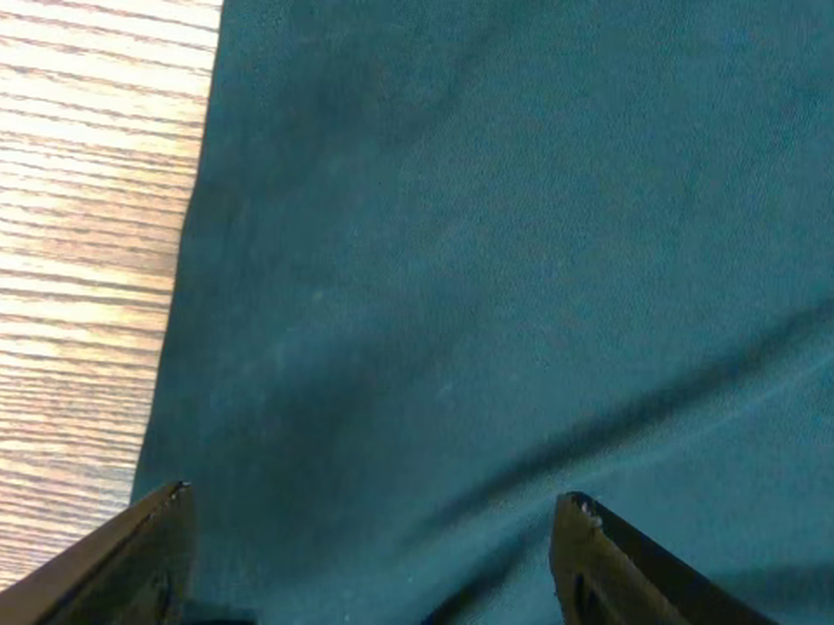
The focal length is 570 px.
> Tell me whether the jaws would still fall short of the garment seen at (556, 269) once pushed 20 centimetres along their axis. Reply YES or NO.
NO.
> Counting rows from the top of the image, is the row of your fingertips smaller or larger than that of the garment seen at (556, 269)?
Larger.
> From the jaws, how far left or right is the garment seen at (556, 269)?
Right: 6.3 centimetres.
